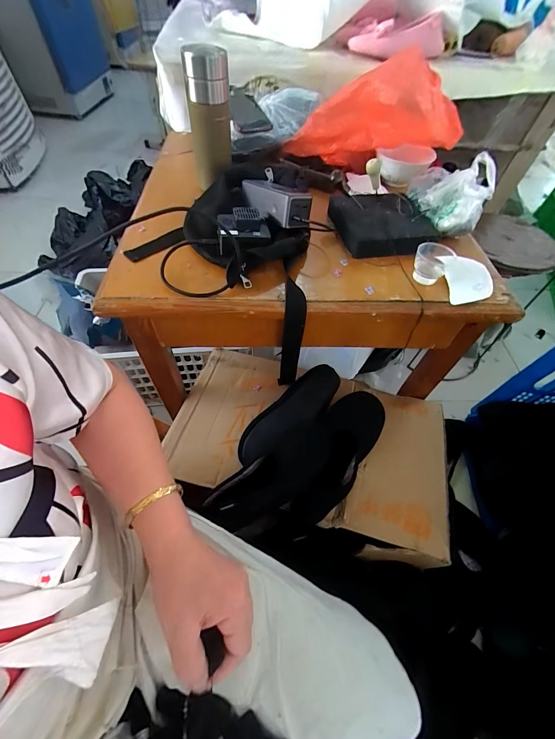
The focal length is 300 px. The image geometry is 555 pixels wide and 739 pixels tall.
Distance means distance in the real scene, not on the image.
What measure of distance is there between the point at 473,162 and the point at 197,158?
1.647ft

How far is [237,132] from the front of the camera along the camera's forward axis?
61.1 centimetres

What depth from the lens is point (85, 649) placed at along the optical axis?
215 millimetres

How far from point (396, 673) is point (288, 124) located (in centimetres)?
92.4

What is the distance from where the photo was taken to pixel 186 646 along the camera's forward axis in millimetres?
244

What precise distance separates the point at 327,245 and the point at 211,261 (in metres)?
0.200

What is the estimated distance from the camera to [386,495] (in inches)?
21.69

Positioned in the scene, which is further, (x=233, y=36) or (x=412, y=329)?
(x=233, y=36)

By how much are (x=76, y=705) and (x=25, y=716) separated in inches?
2.98

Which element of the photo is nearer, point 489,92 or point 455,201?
point 455,201

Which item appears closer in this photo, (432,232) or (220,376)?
(432,232)

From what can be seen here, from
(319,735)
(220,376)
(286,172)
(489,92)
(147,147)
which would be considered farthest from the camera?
(147,147)

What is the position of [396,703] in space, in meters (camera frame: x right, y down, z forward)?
(0.118, 0.332, 0.300)

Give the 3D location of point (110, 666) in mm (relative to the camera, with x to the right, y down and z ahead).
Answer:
(-158, 282, 287)

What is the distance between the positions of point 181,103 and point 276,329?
64.4cm

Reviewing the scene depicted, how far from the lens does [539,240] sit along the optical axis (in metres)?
0.833

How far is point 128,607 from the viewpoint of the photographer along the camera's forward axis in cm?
31.6

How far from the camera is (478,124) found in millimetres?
831

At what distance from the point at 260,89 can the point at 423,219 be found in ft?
1.662

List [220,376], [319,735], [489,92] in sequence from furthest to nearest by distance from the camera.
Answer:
[489,92], [220,376], [319,735]

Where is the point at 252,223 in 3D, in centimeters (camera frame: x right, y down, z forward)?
(-3.8, -22.3, 46.2)

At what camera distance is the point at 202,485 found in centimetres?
56.4

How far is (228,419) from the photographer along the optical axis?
2.054 feet
